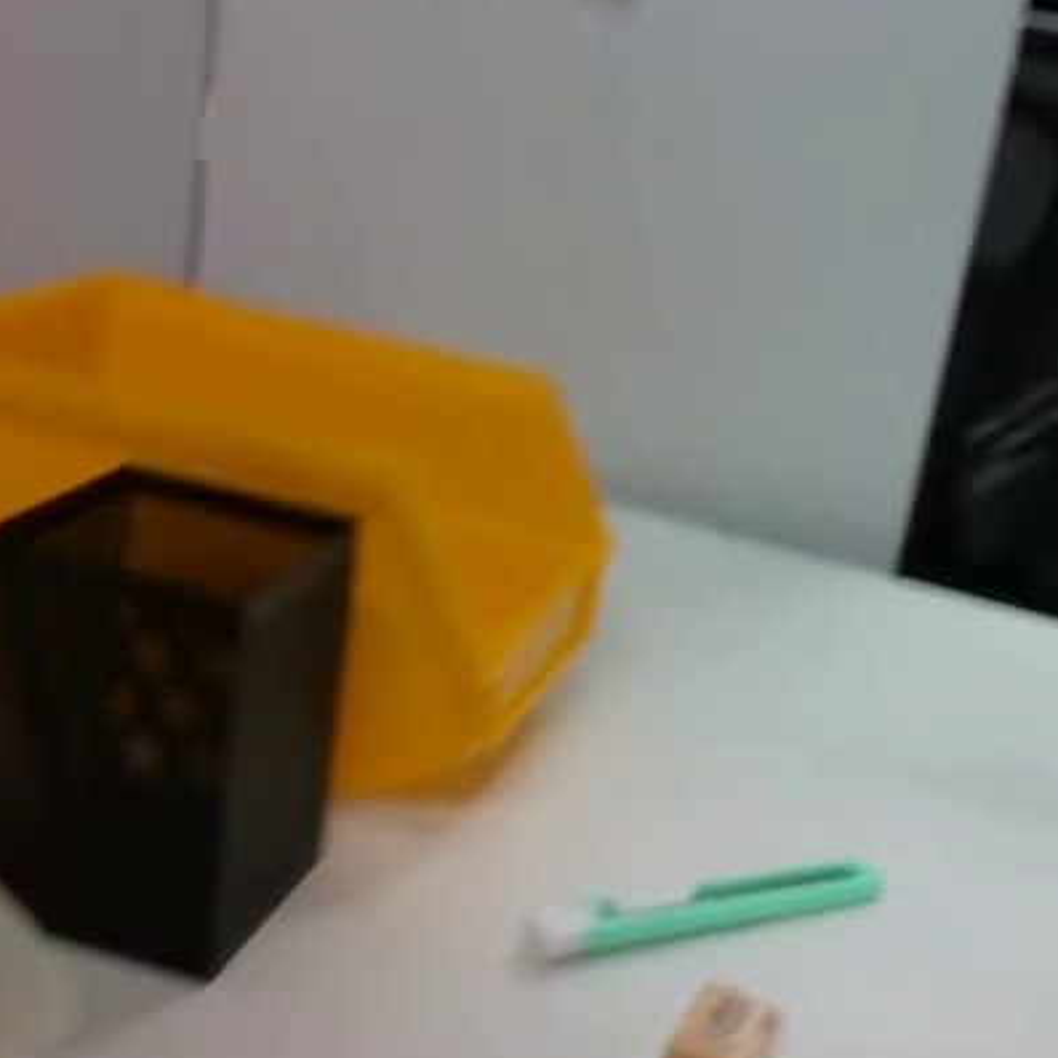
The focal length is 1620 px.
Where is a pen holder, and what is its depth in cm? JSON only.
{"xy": [163, 616], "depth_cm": 38.7}
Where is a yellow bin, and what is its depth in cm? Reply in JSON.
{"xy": [19, 393], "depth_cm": 48.8}
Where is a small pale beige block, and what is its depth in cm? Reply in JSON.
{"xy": [720, 1046], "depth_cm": 41.3}
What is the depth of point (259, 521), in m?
0.453
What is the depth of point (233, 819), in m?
0.406
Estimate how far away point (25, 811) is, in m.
0.414
